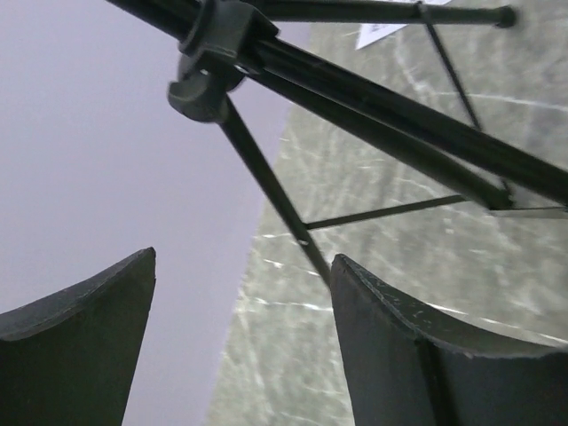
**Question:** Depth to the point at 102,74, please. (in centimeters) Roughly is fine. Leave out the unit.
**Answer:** 51

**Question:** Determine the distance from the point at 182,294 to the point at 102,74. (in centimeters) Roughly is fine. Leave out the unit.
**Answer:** 34

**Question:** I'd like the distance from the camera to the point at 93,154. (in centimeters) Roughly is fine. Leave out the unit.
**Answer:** 51

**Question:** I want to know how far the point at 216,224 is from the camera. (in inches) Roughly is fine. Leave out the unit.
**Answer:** 24

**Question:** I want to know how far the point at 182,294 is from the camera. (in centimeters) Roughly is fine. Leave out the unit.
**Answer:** 59

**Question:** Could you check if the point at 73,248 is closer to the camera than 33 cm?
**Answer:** no

